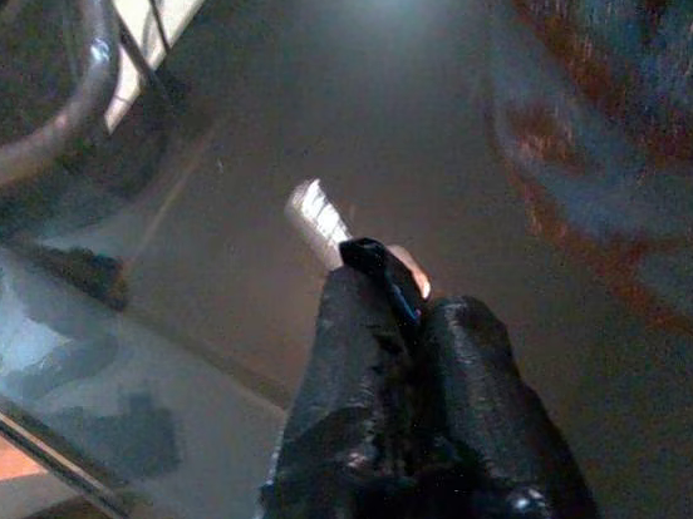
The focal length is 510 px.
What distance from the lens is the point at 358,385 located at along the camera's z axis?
0.062m

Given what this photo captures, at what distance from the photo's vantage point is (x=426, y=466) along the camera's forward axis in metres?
0.060

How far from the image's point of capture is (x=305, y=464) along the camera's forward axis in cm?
5.6

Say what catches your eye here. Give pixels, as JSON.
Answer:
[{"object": "keys", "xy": [316, 211]}]

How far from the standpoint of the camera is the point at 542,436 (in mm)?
59

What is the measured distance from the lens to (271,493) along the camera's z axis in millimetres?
57

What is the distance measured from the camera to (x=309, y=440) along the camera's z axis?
0.058 metres

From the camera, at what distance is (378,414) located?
59mm
